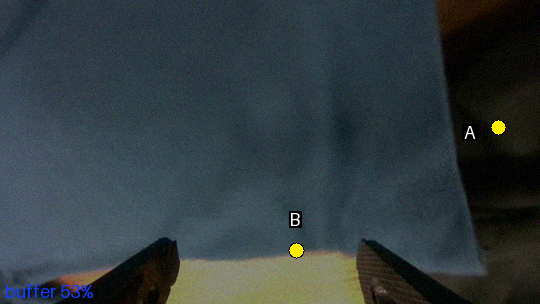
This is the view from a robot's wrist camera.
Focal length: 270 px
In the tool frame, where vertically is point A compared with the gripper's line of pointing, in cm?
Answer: 3.8 cm up
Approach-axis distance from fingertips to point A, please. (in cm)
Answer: Around 2.3 cm
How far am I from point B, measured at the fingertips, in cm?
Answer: Around 10.3 cm
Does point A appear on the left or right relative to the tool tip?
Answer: Right
